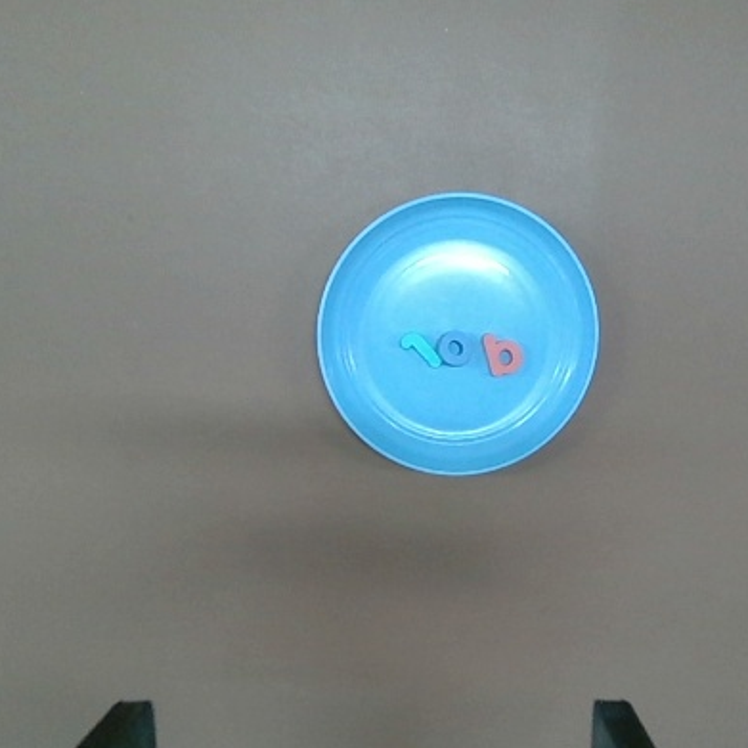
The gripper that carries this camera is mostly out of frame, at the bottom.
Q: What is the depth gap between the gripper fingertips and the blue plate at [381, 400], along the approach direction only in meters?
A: About 0.384 metres
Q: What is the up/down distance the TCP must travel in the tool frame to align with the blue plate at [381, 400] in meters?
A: Up 0.055 metres
